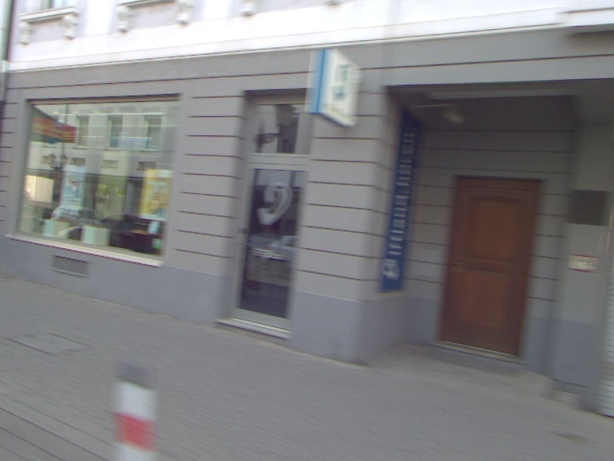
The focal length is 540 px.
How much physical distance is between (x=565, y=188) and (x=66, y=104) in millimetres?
8334

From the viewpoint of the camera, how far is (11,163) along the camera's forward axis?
10.2m

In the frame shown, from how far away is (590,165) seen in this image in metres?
7.30

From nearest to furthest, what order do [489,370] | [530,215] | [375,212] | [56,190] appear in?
1. [375,212]
2. [489,370]
3. [530,215]
4. [56,190]

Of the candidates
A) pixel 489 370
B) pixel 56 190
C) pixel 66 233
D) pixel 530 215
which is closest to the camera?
pixel 489 370

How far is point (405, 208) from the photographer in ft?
26.0

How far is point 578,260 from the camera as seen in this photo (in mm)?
7266

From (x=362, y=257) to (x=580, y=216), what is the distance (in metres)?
2.94

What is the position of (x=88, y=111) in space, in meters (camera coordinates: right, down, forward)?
(-4.27, -2.23, 10.40)

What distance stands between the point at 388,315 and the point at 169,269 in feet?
10.8

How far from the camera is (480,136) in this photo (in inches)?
319

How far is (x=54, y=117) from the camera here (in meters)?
11.0

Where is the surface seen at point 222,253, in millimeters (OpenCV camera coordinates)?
(-1216, 315, 7706)

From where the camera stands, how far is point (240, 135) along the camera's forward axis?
775cm

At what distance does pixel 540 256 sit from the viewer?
765 centimetres

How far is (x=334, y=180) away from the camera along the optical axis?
22.7 feet

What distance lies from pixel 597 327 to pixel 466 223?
7.15 feet

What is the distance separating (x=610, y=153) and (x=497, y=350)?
115 inches

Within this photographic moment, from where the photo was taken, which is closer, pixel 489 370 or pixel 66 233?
pixel 489 370

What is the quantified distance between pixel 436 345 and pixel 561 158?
306cm

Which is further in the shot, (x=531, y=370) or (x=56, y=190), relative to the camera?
(x=56, y=190)

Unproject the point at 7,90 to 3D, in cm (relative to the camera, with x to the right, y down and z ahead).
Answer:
(-594, -268, 1046)

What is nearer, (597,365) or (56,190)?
(597,365)
